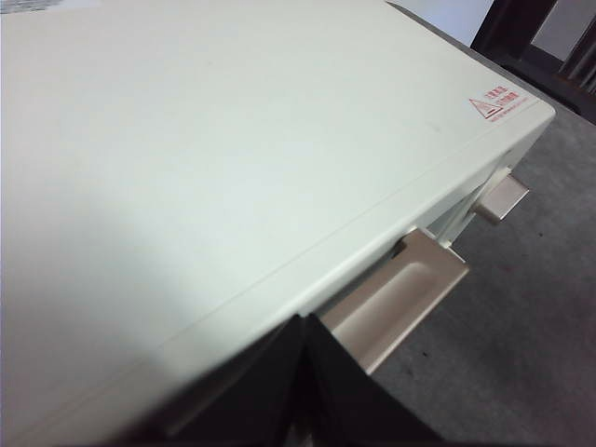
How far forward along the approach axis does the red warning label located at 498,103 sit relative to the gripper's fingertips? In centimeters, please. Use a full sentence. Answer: The approach depth from the fingertips to the red warning label located at 498,103 is about 13.8 centimeters.
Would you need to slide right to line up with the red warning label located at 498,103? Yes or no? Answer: yes
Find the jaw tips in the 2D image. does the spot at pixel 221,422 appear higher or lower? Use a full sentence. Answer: In the 2D image, the spot at pixel 221,422 appears lower than the jaw tips.
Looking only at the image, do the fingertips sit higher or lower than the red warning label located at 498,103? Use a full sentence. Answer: The fingertips are lower in the image.
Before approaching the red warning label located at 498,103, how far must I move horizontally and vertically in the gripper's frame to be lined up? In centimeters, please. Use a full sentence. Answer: The alignment correction needed for the red warning label located at 498,103 in the gripper's own frame is 10.5 centimeters to the right and 5.1 centimeters up.
